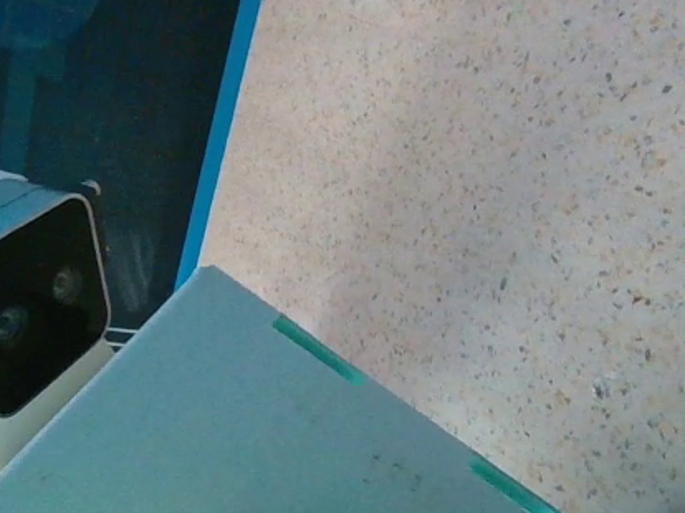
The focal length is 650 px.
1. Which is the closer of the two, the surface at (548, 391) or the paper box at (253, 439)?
paper box at (253, 439)
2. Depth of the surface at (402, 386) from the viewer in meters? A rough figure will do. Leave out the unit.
0.32
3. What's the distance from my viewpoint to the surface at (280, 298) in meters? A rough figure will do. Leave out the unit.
0.46
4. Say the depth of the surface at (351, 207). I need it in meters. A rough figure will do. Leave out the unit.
0.40
